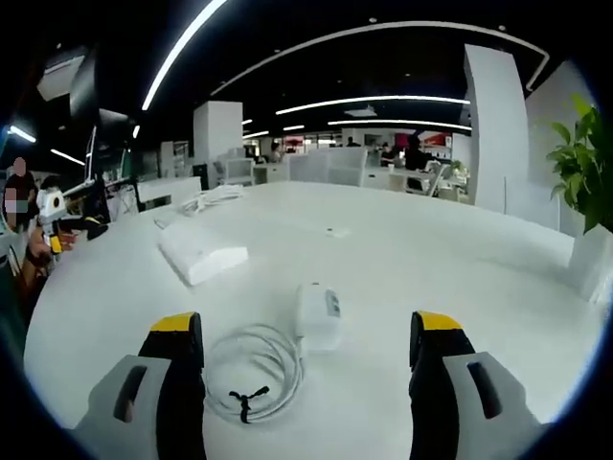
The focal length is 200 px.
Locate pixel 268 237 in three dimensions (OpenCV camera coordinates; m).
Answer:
(-0.070, 0.016, 0.366)

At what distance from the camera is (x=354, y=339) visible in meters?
0.15

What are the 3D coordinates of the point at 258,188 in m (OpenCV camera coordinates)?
(-0.242, -0.199, 0.972)

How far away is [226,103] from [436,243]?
539.9 centimetres

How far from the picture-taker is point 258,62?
2.59 metres

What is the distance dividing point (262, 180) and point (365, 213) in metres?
3.00

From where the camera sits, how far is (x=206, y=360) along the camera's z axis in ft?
0.40

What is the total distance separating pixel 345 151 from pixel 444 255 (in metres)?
0.95

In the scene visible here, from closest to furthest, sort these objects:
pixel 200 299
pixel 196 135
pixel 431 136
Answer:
pixel 200 299, pixel 431 136, pixel 196 135

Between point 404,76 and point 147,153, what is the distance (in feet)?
20.45

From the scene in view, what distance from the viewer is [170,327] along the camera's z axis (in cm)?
7.6

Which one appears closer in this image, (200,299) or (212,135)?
(200,299)

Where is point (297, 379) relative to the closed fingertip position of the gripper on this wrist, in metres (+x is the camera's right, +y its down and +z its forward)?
(-0.017, 0.037, -0.029)

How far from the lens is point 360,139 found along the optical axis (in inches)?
185.49

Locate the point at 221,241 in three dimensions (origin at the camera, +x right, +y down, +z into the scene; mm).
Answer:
(-125, 19, 279)

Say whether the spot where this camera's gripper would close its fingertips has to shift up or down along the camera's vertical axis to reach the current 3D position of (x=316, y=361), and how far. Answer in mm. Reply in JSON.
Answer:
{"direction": "down", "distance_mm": 46}

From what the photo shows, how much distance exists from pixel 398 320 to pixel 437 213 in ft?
1.57

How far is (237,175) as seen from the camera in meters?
3.02

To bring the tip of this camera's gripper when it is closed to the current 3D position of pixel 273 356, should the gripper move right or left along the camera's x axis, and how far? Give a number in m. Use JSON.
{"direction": "left", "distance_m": 0.038}

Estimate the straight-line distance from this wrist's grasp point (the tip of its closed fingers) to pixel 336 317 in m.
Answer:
0.01

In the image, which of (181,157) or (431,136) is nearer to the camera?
(431,136)

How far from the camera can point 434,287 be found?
0.20 m

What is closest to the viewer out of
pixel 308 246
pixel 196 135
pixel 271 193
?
pixel 308 246

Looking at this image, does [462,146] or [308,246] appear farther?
[462,146]

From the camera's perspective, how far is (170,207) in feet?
2.17

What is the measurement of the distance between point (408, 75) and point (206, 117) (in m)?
4.45

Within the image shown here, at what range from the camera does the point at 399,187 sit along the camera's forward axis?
8.036 feet
